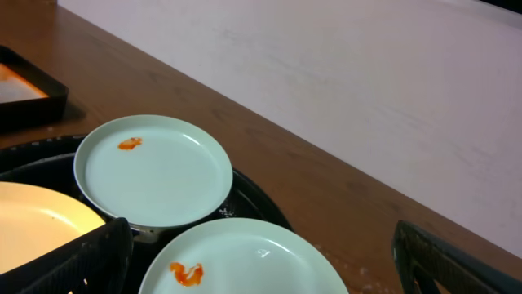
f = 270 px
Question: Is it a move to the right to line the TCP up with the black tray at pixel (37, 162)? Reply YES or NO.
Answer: NO

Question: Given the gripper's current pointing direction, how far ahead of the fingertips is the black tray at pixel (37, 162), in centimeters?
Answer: 19.0

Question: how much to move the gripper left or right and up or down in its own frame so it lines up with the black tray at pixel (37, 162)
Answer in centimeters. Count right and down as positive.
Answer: [-25.3, 7.0]

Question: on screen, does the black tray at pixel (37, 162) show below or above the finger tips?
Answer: above

